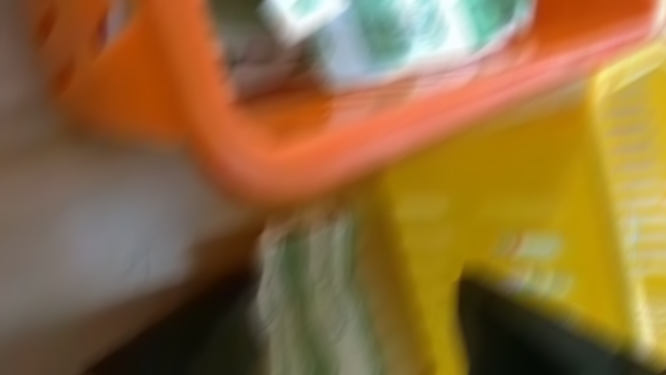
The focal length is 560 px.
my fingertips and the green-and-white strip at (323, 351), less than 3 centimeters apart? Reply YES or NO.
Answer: YES
